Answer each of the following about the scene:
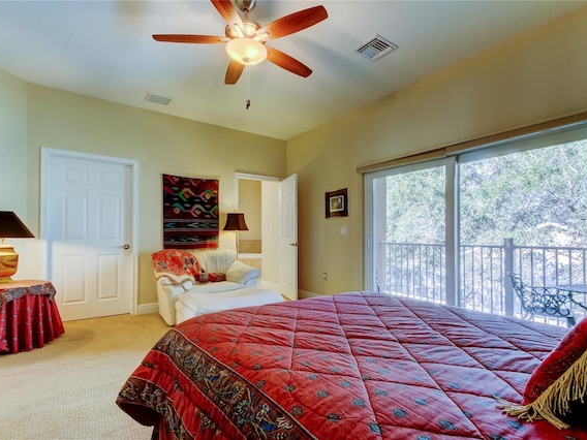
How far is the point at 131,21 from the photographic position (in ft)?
7.66

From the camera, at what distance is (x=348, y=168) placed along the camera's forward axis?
4.09 m

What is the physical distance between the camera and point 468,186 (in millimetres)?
2938

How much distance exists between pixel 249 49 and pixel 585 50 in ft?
8.04

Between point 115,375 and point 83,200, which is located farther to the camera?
point 83,200

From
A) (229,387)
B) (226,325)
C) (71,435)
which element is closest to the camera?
(229,387)

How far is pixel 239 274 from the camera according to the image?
3.71m

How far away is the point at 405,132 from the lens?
11.0ft

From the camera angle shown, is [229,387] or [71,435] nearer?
[229,387]

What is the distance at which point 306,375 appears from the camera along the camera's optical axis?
853 millimetres

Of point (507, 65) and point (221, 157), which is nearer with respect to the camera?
point (507, 65)

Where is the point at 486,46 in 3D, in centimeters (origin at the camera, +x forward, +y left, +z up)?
(260, -172, 155)

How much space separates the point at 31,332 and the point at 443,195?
4256mm

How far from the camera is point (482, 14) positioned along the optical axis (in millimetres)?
2211

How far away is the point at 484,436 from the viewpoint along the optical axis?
60cm

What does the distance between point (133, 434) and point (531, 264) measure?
339 centimetres

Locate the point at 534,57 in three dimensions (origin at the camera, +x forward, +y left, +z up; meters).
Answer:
(2.38, -1.98, 1.33)

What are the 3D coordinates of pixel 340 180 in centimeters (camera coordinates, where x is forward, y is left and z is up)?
(423, -68, 57)

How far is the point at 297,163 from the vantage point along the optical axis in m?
5.07

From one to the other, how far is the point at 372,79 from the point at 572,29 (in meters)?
1.59

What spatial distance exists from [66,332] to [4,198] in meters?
1.52

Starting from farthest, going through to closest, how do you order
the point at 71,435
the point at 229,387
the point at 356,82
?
the point at 356,82 → the point at 71,435 → the point at 229,387

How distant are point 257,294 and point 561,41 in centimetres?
335
